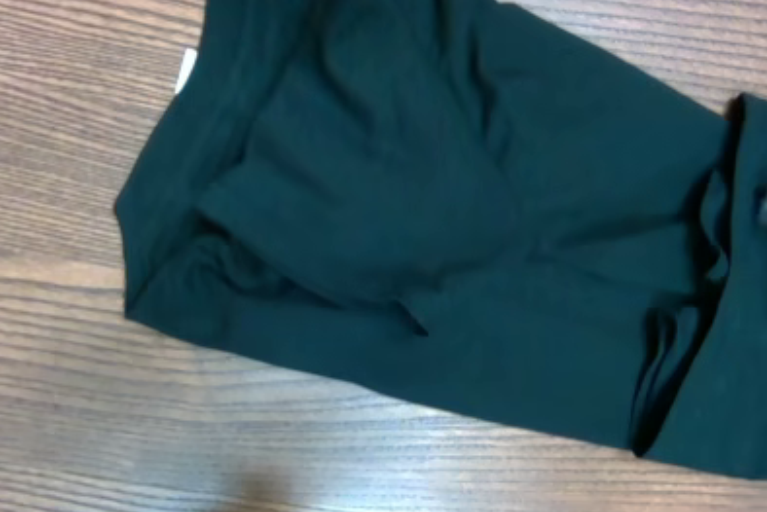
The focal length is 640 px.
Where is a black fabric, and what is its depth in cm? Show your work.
Position in the image: (437, 207)
Opposite edges: (472, 415), (567, 34)
Size in the image = √((567 − 472)² + (415 − 34)²) = 393 px
Actual size ≈ 23.4 cm
Distance from the camera = focal length × actual size / size in the image = 640 × 23.4 / 393 = 38.1 cm
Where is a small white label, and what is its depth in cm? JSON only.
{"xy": [191, 53], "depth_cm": 34.8}
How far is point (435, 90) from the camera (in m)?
0.362
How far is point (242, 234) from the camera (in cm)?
35.1
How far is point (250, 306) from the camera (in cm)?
36.1
